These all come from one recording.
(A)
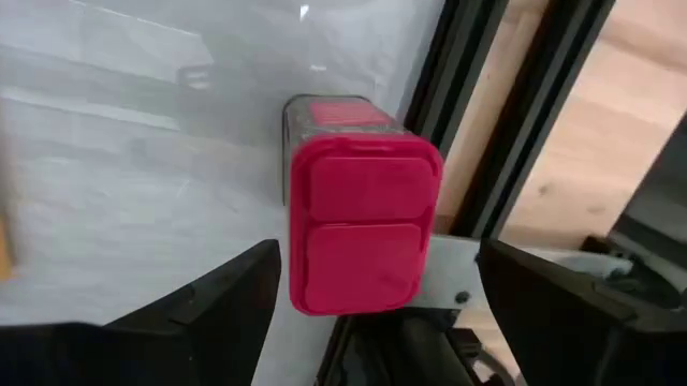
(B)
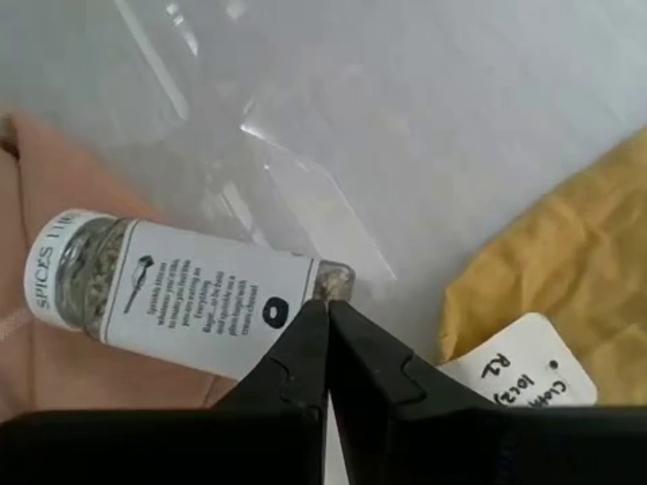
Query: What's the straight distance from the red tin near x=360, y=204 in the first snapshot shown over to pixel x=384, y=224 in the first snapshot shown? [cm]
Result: 1.2
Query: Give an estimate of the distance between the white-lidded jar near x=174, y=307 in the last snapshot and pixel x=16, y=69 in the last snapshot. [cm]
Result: 19.1
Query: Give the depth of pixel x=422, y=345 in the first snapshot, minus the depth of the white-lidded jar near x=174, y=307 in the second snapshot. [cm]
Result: 5.8
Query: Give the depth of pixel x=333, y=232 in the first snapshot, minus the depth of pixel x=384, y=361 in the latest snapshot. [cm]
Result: 3.8
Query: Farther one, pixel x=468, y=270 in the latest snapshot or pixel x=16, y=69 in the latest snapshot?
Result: pixel x=16, y=69 in the latest snapshot
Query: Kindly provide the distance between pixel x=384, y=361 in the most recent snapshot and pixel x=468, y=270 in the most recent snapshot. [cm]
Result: 9.7
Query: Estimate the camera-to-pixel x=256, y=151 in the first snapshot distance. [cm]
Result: 17.9
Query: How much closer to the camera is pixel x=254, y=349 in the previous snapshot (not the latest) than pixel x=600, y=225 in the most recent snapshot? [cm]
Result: 7.1
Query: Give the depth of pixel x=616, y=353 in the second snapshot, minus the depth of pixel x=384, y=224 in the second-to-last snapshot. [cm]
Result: 3.5
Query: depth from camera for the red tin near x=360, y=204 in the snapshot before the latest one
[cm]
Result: 10.9
